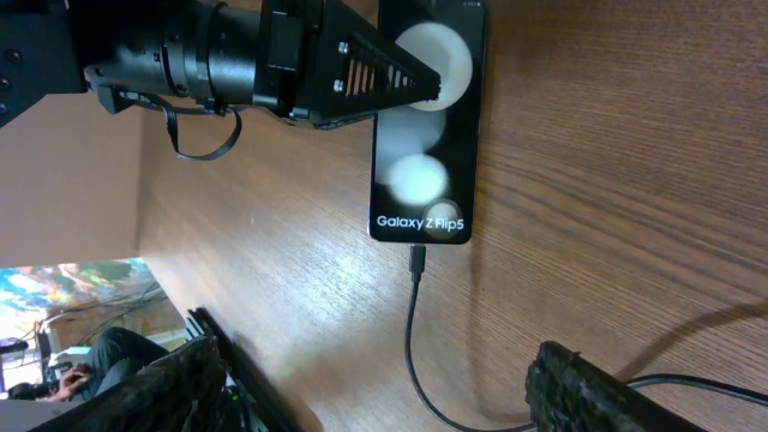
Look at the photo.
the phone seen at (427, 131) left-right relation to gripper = right
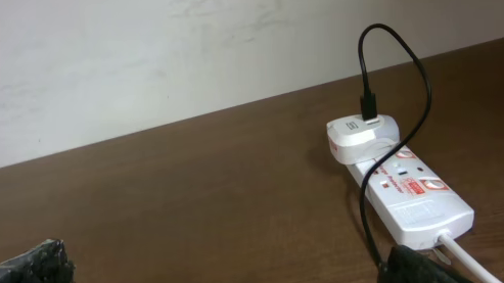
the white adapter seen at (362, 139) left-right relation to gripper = right
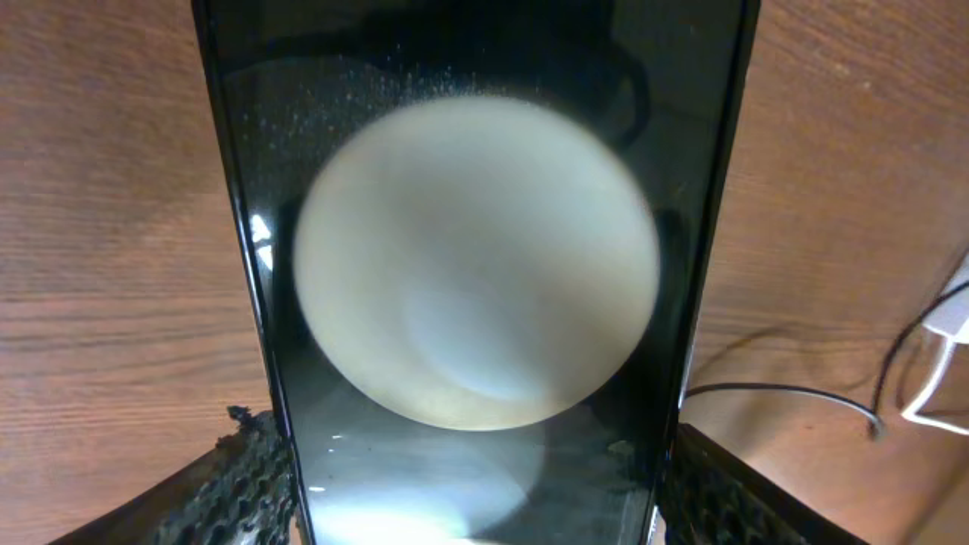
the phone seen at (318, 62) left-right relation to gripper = left
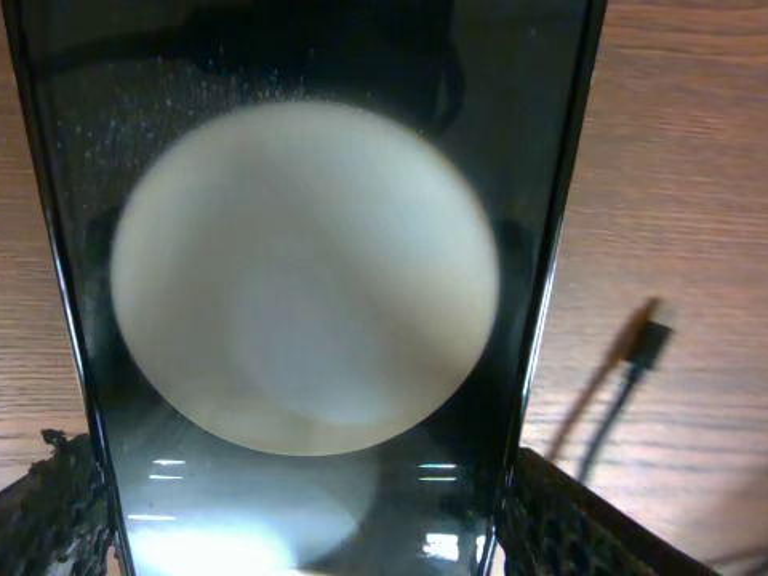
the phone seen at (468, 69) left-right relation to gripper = right
